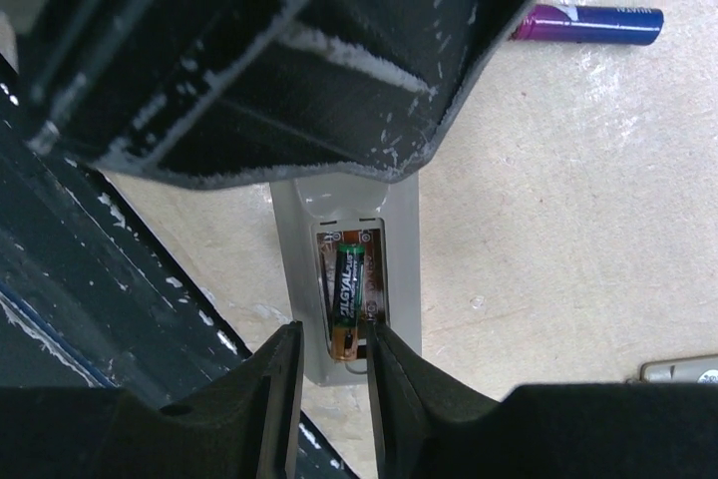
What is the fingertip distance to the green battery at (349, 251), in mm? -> 25
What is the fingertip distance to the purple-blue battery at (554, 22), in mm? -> 114
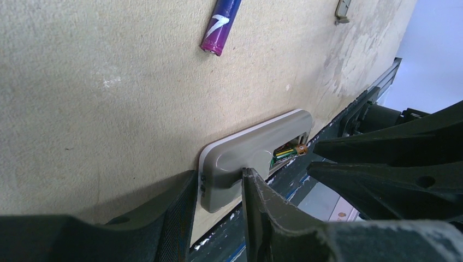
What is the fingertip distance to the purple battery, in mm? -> 86
